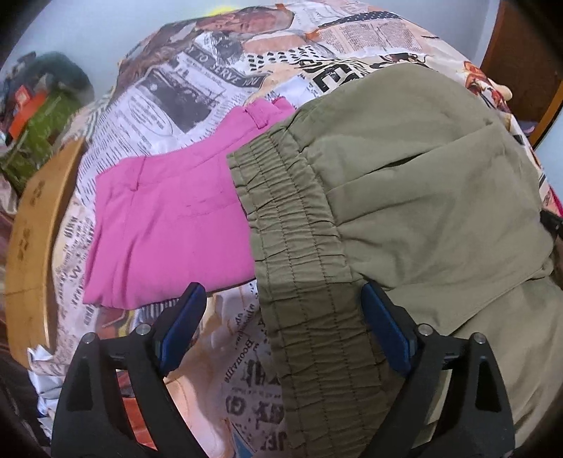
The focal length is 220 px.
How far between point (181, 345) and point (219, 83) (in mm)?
348

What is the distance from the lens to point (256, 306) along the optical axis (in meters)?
0.124

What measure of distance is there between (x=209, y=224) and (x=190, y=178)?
6.0 cm

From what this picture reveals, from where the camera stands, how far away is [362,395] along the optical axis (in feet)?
0.240

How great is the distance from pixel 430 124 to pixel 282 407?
198 mm

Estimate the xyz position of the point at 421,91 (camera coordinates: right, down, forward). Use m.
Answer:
(0.101, -0.099, 0.110)

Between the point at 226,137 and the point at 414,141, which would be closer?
the point at 414,141

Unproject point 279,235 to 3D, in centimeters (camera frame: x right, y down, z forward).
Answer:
(-0.1, 0.4, 11.2)

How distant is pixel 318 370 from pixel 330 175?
9.9cm

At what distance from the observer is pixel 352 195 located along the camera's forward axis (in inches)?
4.06

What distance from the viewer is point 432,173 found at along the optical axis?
8.8 centimetres

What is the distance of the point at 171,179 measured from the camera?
0.189m

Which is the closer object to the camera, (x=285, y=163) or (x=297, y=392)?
(x=297, y=392)

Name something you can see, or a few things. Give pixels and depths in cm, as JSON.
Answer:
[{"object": "newspaper-print bedsheet", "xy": [197, 92], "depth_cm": 26.8}]

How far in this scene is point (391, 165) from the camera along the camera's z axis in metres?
0.101

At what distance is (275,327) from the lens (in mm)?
95

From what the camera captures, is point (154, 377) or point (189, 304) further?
point (189, 304)

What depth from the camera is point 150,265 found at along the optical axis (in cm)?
14.6
